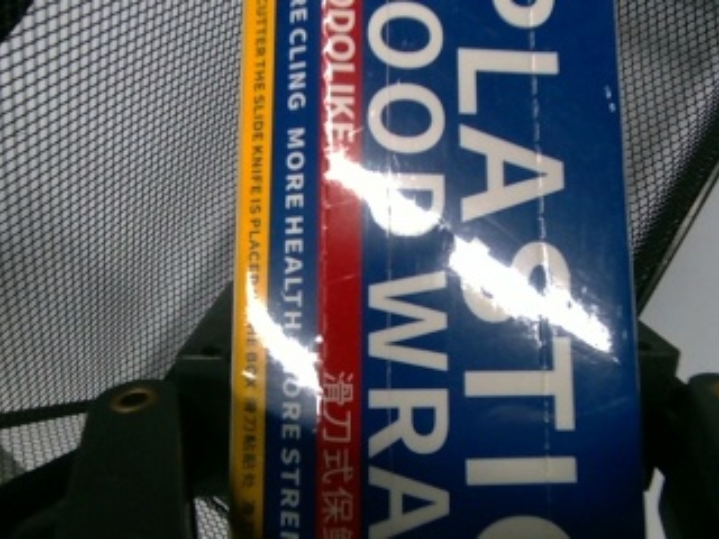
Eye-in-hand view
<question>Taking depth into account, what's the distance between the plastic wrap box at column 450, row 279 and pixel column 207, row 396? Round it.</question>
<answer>Around 4 centimetres.</answer>
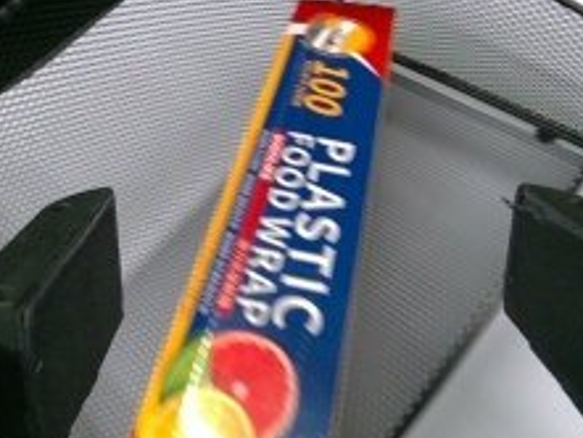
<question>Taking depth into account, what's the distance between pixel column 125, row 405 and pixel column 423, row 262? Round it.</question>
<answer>Around 16 centimetres.</answer>
